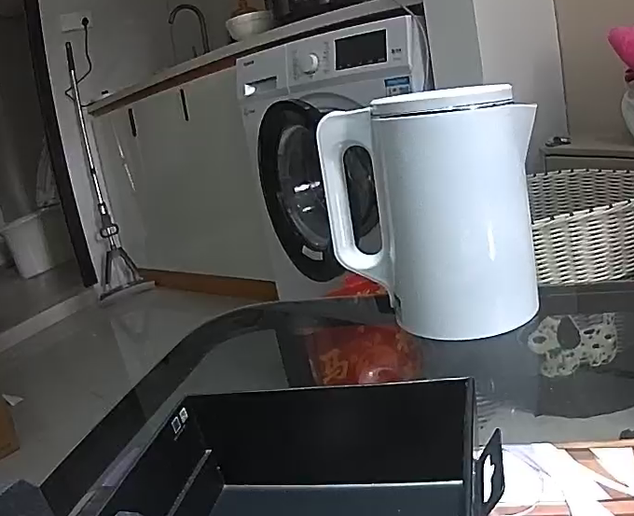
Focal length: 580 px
pixel (6,49) depth from viewpoint - 11 feet.
